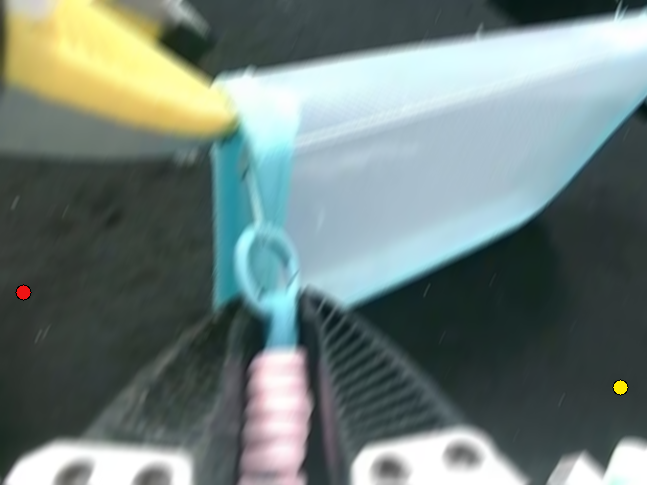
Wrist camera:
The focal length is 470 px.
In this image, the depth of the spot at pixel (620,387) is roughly 23.1 cm.
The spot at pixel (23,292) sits 19.4 cm from the camera.
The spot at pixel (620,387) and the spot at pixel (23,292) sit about 27.6 cm from each other.
